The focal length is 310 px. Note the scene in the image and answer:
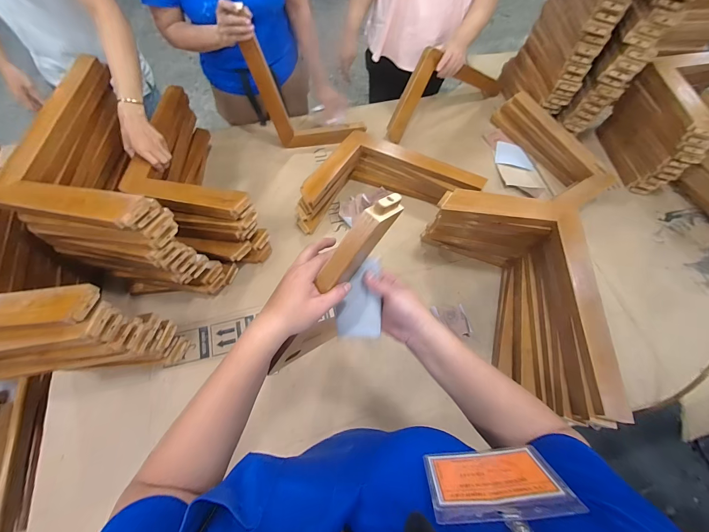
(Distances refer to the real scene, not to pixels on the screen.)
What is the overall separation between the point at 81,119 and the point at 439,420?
1141 millimetres

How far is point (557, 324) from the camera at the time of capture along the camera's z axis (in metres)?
0.675

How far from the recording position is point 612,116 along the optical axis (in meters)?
1.089

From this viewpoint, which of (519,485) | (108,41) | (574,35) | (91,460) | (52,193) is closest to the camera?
(519,485)

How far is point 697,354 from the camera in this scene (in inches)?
32.69

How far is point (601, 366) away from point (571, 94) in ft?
2.862

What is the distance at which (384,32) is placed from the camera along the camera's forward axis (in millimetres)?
1123

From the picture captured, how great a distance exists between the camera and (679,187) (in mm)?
1030

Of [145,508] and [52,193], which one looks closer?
[145,508]

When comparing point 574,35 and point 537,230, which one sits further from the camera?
point 574,35

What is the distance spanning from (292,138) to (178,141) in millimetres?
355

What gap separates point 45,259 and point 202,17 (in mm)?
753

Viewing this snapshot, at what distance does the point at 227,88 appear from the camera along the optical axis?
1.059 m

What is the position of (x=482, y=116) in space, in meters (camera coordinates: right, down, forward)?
(0.490, -0.571, 1.185)

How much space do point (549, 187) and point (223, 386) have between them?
3.798 feet

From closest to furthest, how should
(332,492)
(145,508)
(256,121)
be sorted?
(332,492) < (145,508) < (256,121)

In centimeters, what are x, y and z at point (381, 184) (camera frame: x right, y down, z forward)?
(9.0, -27.6, 105.6)

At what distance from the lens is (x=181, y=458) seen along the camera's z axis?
35.7cm

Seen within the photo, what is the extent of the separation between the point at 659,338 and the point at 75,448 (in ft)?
5.177

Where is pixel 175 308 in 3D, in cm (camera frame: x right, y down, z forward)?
(-53.1, 12.7, 92.4)

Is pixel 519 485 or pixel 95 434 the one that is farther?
pixel 95 434

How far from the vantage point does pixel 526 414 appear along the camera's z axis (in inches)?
15.09

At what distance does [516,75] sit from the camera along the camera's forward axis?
1163 mm
